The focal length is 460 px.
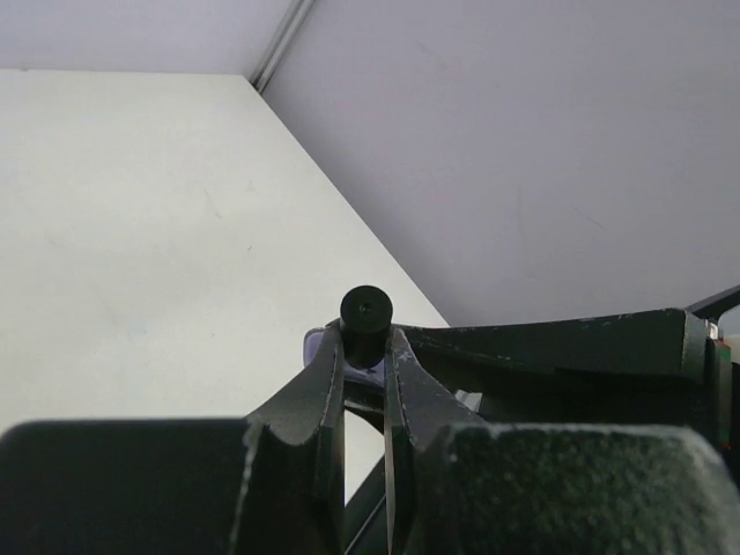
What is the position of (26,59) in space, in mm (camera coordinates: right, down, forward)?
(-455, -295, 590)

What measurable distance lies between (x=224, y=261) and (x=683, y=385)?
58.4 cm

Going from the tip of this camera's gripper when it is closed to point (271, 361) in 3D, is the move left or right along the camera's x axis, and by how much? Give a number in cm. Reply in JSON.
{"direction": "left", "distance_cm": 12.9}

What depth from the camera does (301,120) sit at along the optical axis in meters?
0.945

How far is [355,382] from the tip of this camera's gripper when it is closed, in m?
0.020

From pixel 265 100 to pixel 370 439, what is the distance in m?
0.736

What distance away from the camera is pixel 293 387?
94 millimetres

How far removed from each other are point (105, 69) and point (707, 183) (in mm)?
905

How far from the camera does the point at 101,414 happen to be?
0.435 meters

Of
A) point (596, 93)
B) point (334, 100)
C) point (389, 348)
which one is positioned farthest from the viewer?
point (334, 100)

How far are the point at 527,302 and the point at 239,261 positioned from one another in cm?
51.7

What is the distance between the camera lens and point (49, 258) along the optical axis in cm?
48.4

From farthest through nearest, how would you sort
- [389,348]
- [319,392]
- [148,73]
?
[148,73]
[389,348]
[319,392]

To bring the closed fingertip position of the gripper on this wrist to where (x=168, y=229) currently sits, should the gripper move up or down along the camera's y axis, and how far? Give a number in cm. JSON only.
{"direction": "up", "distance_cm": 9.0}

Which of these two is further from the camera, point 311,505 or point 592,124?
point 592,124

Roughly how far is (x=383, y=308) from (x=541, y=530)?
0.099m

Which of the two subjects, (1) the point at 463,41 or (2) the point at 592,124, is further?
(1) the point at 463,41

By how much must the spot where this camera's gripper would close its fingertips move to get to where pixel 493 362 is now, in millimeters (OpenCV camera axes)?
(43, 9, 5)

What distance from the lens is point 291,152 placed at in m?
0.871

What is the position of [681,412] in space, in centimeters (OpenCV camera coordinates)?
(8.6, 3.5, 12.4)

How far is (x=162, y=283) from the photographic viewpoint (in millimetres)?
551

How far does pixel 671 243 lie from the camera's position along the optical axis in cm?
69.1

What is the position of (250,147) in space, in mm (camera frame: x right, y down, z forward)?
(-216, -242, 798)

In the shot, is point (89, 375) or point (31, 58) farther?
point (31, 58)

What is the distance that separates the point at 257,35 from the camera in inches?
33.42

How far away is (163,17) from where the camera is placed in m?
0.679

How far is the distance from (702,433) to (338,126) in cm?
87.8
